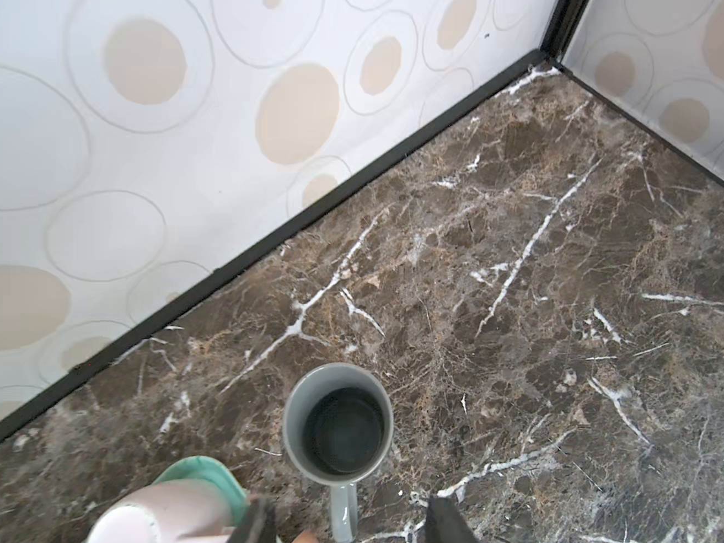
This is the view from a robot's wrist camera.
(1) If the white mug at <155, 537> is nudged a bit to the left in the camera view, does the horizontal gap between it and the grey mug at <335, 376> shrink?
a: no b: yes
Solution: a
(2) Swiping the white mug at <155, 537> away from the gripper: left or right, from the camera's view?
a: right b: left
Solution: b
